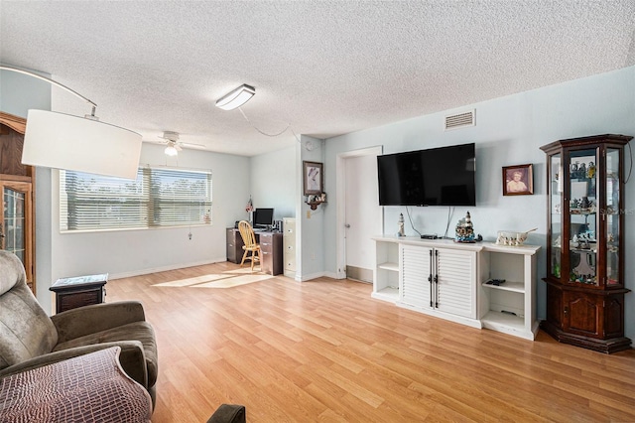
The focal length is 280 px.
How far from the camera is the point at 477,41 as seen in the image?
2.06m

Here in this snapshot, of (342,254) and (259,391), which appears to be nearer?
(259,391)

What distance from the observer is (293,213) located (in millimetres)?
5844

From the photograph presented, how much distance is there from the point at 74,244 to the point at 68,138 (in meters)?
4.76

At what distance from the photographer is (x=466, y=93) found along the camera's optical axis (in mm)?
3047

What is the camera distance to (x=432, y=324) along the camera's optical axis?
119 inches

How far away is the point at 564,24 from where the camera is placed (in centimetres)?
188

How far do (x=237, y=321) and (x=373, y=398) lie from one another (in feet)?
5.92

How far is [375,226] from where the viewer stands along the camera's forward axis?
459 cm

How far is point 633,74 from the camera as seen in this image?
8.10 ft

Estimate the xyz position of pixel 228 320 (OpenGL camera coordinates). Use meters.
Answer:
(-1.01, -1.24, -3.16)

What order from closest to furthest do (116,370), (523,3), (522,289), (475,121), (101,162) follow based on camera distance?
1. (116,370)
2. (101,162)
3. (523,3)
4. (522,289)
5. (475,121)

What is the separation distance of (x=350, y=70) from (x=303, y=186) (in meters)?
2.52

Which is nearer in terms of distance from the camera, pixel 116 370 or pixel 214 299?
pixel 116 370

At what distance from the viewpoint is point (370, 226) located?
4.67 meters

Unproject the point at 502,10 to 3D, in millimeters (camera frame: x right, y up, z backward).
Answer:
(1163, 1263, -1741)

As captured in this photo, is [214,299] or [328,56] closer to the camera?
[328,56]

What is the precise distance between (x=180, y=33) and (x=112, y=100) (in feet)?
5.97

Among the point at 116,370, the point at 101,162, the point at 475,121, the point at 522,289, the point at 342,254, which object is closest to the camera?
the point at 116,370

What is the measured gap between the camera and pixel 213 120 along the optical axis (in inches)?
154

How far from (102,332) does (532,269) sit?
368 cm

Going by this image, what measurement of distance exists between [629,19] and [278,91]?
107 inches

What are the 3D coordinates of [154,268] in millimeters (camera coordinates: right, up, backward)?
(-3241, -1133, -5500)
